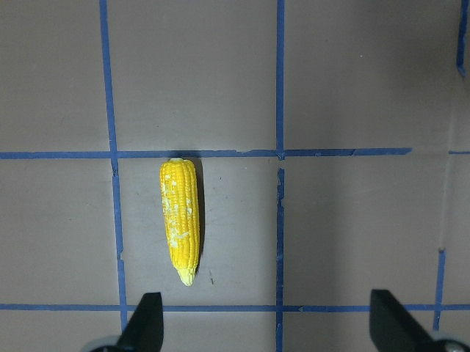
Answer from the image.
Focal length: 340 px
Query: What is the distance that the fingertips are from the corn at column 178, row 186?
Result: The gap is 30 cm.
